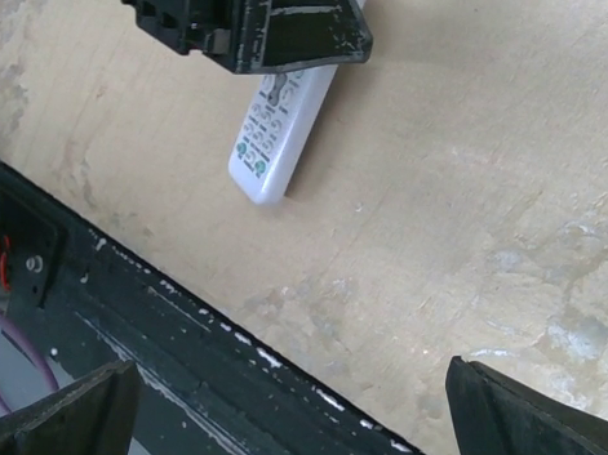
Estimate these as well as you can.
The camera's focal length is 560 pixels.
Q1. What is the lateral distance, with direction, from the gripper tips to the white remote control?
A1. Left: 0.6 cm

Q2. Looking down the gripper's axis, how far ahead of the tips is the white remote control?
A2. About 17.7 cm

